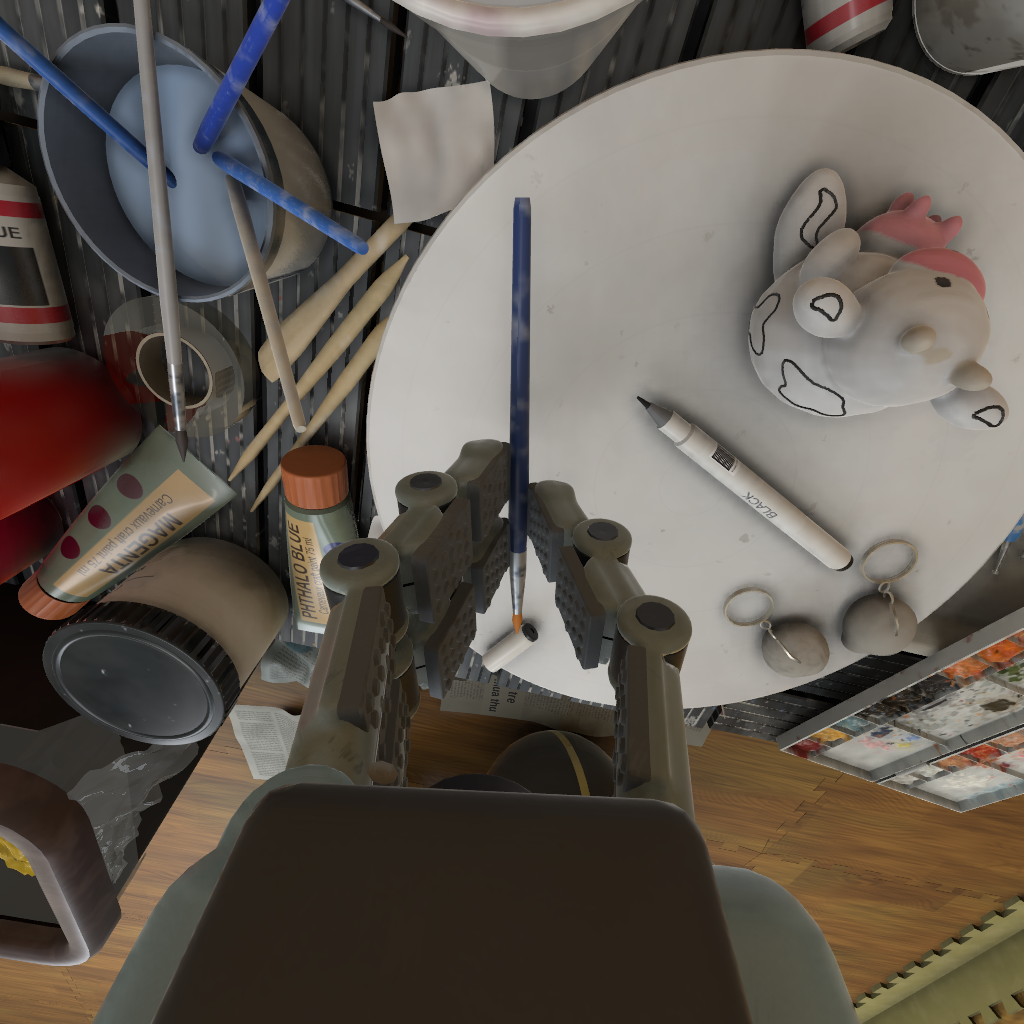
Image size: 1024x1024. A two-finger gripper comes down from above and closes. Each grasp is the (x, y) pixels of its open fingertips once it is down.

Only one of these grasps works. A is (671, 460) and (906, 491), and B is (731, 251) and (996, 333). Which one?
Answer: B

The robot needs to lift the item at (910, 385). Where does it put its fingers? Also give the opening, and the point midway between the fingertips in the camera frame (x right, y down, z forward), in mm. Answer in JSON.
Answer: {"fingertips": [[776, 433], [984, 175]], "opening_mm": 77, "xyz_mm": [103, -56, 141]}

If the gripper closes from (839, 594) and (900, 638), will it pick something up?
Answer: Yes

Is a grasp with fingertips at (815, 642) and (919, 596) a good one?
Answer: No

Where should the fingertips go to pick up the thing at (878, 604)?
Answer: [[877, 667], [889, 546]]

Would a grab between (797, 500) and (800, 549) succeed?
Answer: No

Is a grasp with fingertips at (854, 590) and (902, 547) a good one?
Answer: No

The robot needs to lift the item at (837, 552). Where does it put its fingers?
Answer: [[717, 510], [778, 454]]

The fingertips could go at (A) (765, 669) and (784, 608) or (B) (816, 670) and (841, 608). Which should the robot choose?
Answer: A

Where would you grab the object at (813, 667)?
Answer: [[770, 687], [809, 585]]

